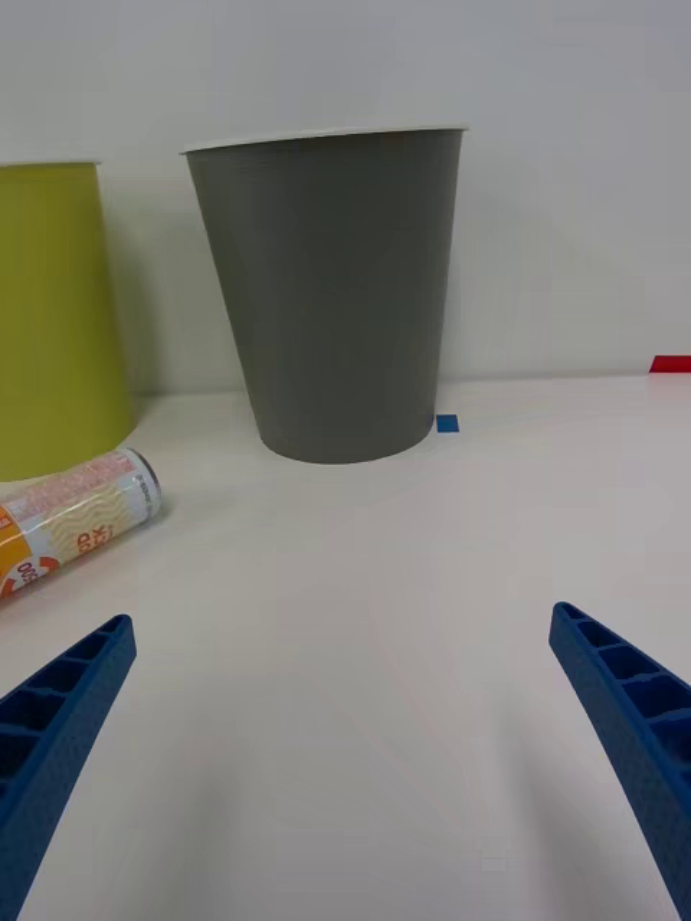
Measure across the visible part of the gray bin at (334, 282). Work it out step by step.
True span: about 22.6 cm
Edge pixels: (323, 136), (345, 462)
Span in the image = sqrt((345 - 323)^2 + (462 - 136)^2) = 327 px
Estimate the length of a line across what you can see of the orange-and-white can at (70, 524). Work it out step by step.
True span: about 5.2 cm
Edge pixels: (46, 478), (86, 553)
Span in the image = sqrt((86 - 46)^2 + (553 - 478)^2) = 85 px
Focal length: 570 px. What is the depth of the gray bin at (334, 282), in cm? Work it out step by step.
Distance from the camera = focal length * true span / span in the image = 570 * 22.6 / 327 = 39.4 cm
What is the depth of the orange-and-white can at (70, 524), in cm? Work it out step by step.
Distance from the camera = focal length * true span / span in the image = 570 * 5.2 / 85 = 34.9 cm
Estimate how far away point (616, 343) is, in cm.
57.3
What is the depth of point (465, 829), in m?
0.199
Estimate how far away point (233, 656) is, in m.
0.278
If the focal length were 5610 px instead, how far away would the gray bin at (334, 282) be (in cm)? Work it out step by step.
Distance from the camera = focal length * true span / span in the image = 5610 * 22.6 / 327 = 387.7 cm
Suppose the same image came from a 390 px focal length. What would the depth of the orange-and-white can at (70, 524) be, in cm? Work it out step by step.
Distance from the camera = focal length * true span / span in the image = 390 * 5.2 / 85 = 23.9 cm
